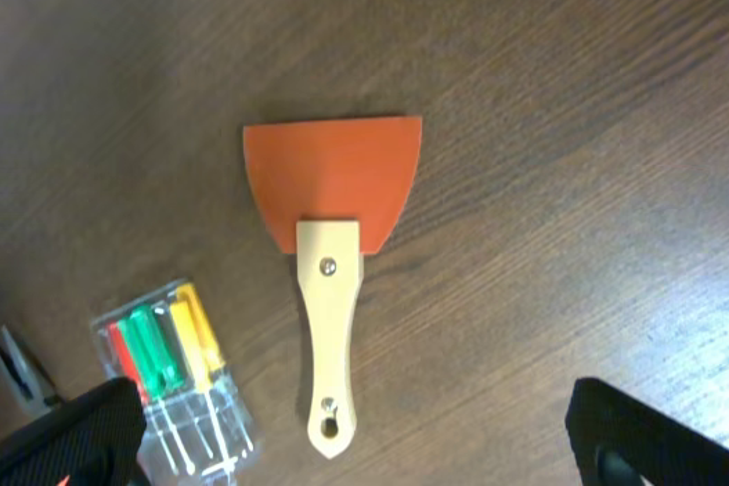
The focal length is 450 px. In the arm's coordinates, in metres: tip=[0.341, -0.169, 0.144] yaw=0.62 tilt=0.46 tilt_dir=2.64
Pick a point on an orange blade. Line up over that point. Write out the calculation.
Orange blade: pixel (331, 168)
Where the gripper would land: (411, 294)
Error right in the image ≈ -0.041 m
Error up in the image ≈ 0.068 m
Image right, in the arm's axes = (cos(yaw), sin(yaw)) = (cos(0.62), sin(0.62)) = (0.814, 0.581)
Image up, in the arm's axes = (-sin(yaw), cos(yaw)) = (-0.581, 0.814)
Move = error right · image right + error up · image up = -0.041 · (0.814, 0.581) + 0.068 · (-0.581, 0.814) = (-0.073, 0.032) m
Goal = tip + move = (0.341, -0.169) + (-0.073, 0.032) = (0.268, -0.137) m
Length of the move = √((-0.073)² + 0.032²) = 0.080 m
Lined up to begin with (within 0.02 m)? 0.080 ≥ 0.02, so no
